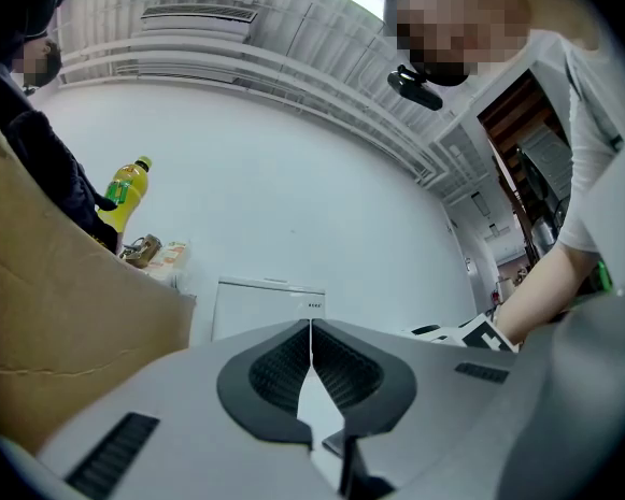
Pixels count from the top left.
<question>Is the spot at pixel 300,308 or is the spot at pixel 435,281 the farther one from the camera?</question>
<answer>the spot at pixel 435,281</answer>
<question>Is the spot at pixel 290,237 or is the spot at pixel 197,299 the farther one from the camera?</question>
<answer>the spot at pixel 290,237</answer>
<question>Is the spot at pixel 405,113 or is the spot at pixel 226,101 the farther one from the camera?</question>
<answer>the spot at pixel 405,113</answer>
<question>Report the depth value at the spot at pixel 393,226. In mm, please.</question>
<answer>roughly 1373 mm</answer>
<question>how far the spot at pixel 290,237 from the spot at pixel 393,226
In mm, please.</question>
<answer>roughly 1005 mm</answer>
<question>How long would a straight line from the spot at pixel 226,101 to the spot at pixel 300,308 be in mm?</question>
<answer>roughly 1896 mm</answer>
